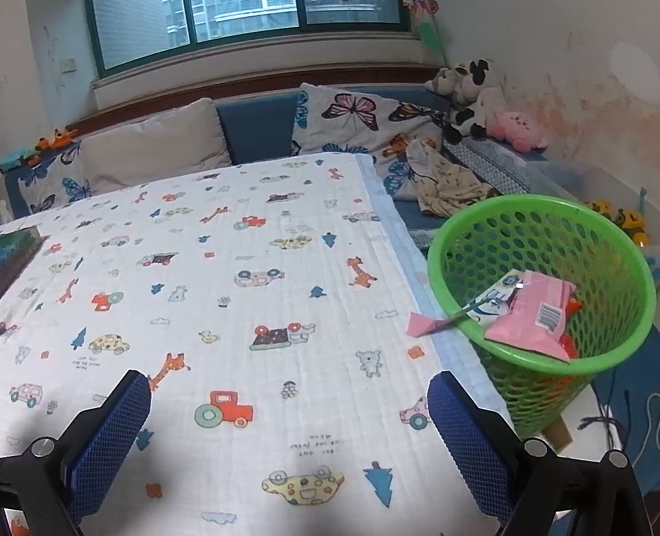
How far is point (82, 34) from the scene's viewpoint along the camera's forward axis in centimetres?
136.1

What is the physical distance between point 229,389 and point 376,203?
1.119 feet

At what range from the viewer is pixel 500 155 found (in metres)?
1.056

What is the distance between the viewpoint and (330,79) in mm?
1497

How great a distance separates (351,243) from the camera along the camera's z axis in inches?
15.97

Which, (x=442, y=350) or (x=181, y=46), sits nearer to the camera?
(x=442, y=350)

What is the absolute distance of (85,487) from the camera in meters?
0.055

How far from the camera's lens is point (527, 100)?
104.8 centimetres

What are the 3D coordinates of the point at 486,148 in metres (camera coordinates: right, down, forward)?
(0.587, -0.438, 1.129)

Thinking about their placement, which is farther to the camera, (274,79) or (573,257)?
(274,79)

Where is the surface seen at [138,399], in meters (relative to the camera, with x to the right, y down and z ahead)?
(-0.061, 0.043, 0.094)

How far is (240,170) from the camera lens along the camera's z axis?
0.653 meters

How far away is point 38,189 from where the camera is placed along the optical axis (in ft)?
3.640

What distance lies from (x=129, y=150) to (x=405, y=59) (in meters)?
1.673

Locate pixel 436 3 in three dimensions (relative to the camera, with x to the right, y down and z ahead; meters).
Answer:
(0.522, -1.182, 1.161)

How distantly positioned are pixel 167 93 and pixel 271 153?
732 millimetres

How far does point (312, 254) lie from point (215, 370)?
18.0cm

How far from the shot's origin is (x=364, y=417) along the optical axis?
22.7cm

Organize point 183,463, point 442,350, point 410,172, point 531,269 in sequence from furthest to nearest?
1. point 410,172
2. point 531,269
3. point 442,350
4. point 183,463

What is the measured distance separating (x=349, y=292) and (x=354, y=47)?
1964 millimetres

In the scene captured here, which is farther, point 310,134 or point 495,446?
point 310,134

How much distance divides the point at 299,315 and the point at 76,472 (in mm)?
263

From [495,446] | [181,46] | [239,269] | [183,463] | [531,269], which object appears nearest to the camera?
[495,446]
